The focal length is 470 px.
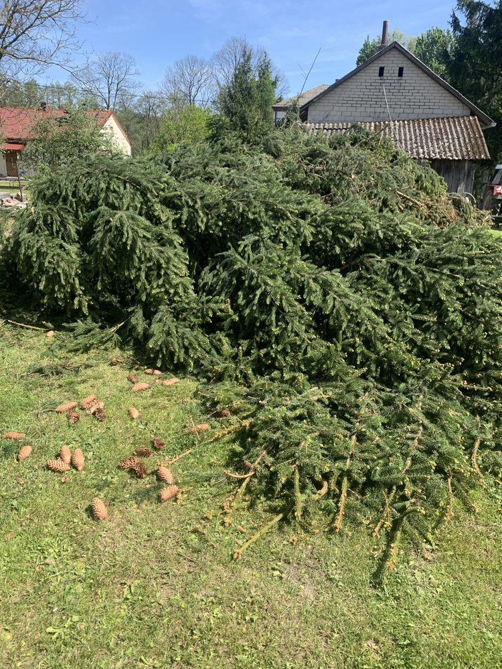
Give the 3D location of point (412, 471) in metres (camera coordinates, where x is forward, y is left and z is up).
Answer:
(3.05, -1.04, -0.88)

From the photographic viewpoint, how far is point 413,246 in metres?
4.50

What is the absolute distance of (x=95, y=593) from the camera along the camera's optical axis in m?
2.37

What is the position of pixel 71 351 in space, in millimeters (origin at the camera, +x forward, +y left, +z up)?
(4859, 1835, -175)

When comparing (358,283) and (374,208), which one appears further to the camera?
(374,208)

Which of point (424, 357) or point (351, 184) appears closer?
point (424, 357)

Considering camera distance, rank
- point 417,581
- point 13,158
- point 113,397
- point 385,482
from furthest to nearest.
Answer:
point 13,158, point 113,397, point 385,482, point 417,581

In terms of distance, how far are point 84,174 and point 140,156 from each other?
115cm

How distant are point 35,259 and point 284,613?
12.5 ft

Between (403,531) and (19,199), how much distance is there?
2233 centimetres

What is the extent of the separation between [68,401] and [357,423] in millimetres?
2363

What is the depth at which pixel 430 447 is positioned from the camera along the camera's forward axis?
10.6 ft

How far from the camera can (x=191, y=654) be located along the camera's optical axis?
213cm

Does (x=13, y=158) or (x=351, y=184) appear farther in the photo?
(x=13, y=158)

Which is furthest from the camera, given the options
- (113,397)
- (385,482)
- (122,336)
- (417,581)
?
(122,336)

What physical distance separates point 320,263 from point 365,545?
291 centimetres

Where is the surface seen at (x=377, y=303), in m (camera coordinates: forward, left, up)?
(4.18, -1.12, 0.27)

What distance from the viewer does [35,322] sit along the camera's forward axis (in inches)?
210

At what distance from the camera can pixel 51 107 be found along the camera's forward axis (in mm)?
18844

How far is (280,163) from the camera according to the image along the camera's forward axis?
6117 millimetres

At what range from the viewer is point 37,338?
5.10 metres

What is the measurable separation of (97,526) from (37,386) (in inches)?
72.3

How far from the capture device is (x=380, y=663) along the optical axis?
2.13 metres
